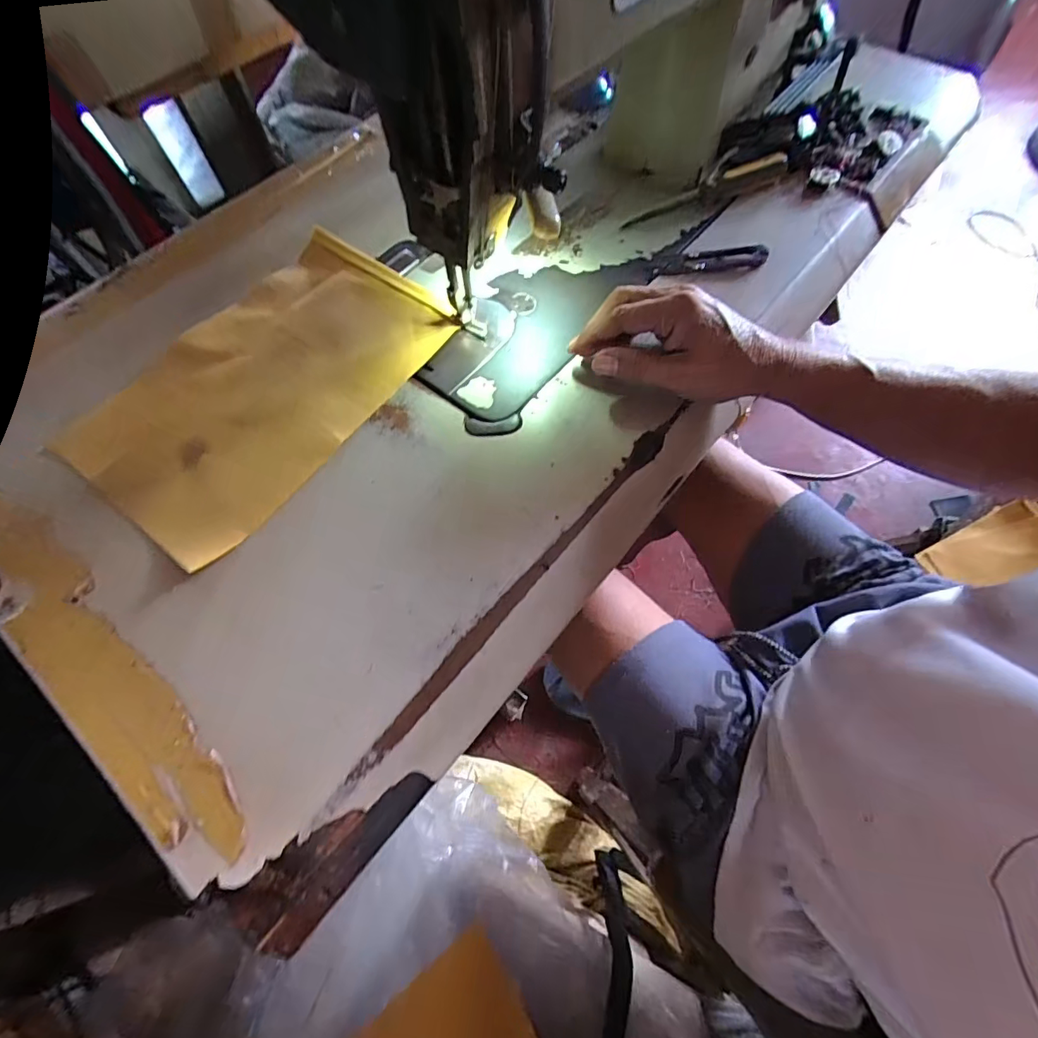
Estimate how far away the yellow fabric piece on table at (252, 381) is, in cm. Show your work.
Opposite edges: (124, 516), (382, 263)
True span ≈ 28.7 cm
Apparent span = sqrt((382 - 124)^2 + (516 - 263)^2) = 361 px
Focal length ≈ 480 px
Depth = focal length * true span / apparent span = 480 * 28.7 / 361 = 38.2 cm
